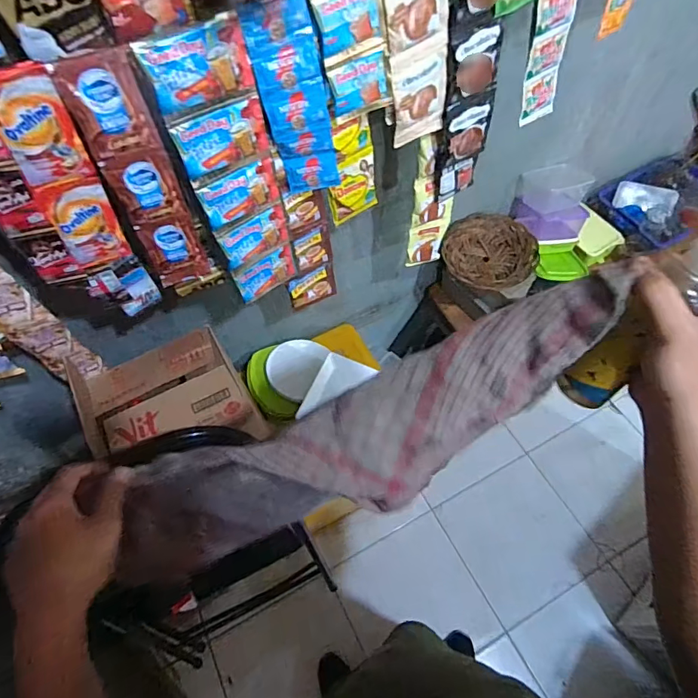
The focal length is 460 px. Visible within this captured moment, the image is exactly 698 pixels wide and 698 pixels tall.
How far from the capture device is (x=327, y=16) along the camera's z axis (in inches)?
20.73

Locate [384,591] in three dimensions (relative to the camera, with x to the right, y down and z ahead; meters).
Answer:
(0.111, 0.758, 1.429)

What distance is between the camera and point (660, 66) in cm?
115.1

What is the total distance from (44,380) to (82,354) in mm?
303

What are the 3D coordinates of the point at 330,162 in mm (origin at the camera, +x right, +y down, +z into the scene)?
(-27, -275, 674)

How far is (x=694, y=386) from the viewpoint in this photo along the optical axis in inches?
12.46

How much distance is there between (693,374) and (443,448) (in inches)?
7.29

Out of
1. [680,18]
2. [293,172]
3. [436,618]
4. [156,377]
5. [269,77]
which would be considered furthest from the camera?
[436,618]

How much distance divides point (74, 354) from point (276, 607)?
1.00m

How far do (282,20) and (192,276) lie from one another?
36.3 cm

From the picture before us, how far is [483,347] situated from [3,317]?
699 mm

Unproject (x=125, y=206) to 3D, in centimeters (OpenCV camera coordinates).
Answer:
(-28.4, -18.1, 57.9)

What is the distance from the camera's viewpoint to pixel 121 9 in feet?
1.48

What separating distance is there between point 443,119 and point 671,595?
2.251ft

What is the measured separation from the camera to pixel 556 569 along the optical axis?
1421 mm

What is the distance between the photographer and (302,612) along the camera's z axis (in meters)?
1.39

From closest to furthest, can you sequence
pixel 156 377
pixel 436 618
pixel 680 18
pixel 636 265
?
pixel 636 265 < pixel 156 377 < pixel 680 18 < pixel 436 618

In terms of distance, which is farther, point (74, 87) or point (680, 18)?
point (680, 18)

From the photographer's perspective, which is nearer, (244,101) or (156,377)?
(244,101)

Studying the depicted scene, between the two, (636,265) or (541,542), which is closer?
(636,265)

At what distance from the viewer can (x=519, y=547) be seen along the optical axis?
1468 millimetres

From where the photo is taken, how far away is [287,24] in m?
0.52

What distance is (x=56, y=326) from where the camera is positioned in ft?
2.41
